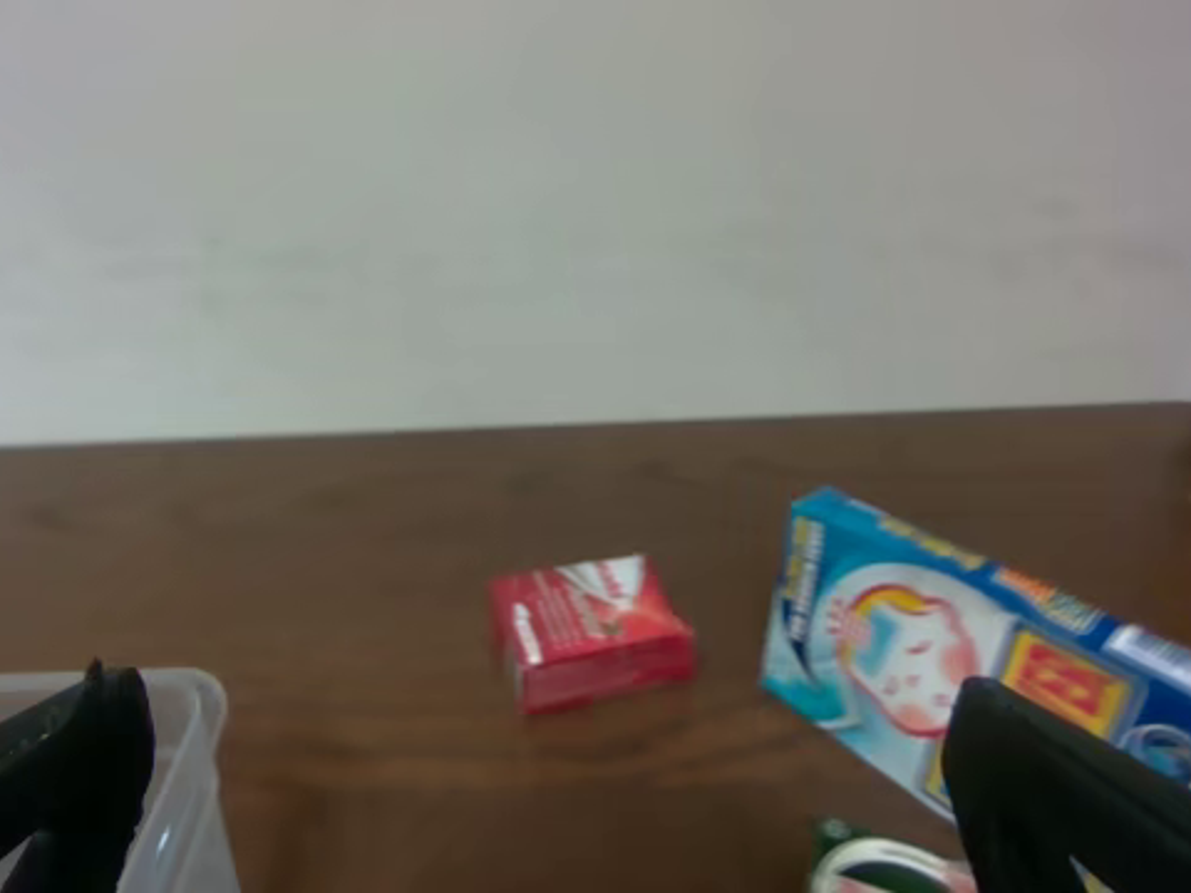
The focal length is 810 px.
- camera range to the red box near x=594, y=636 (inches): 14.6
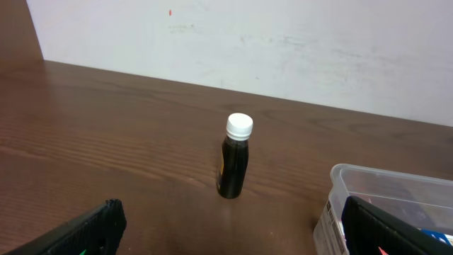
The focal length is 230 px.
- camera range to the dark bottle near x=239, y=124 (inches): 10.2
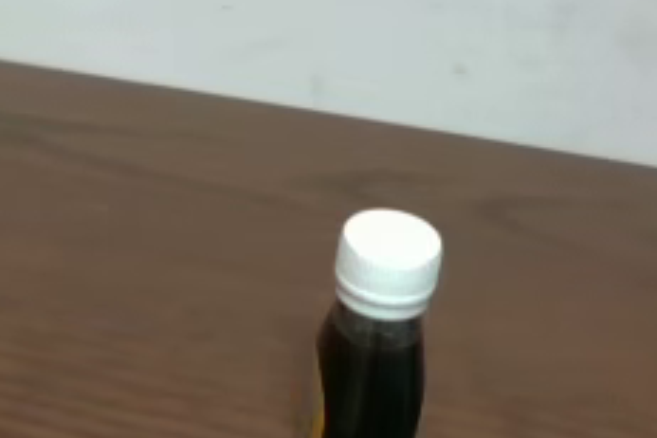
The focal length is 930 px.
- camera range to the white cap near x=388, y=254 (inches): 10.2
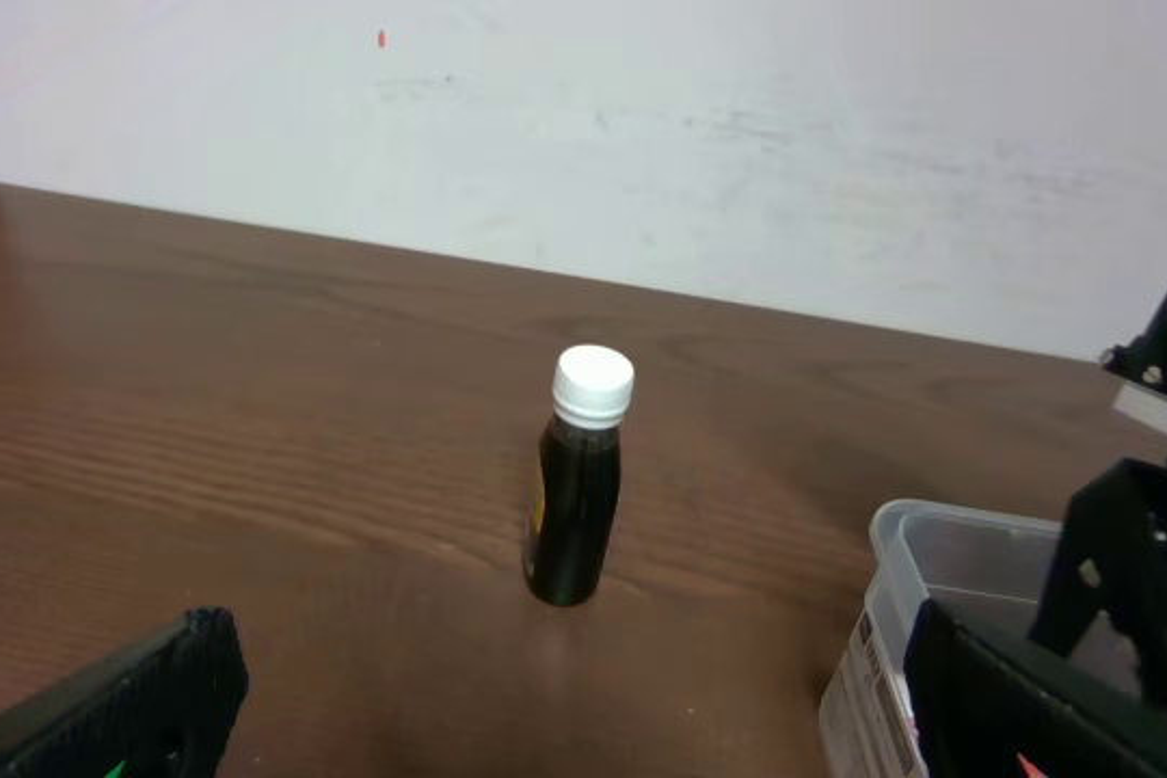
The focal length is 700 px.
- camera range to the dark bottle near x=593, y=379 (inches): 10.2
